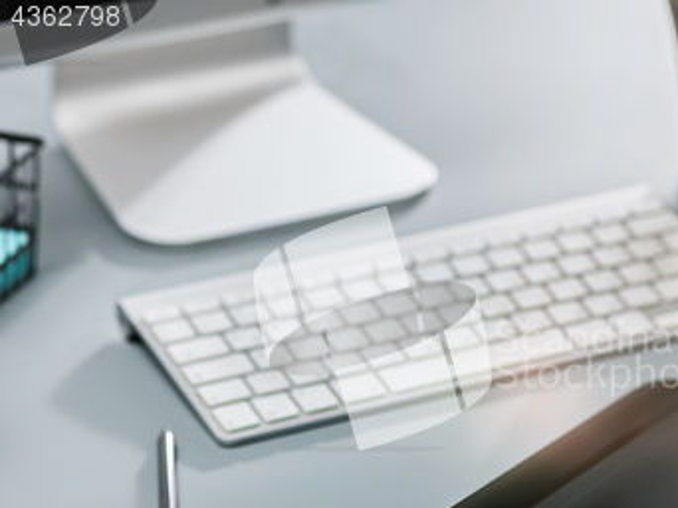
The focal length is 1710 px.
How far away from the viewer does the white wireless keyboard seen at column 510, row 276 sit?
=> It's roughly 32.5 in from the lens.
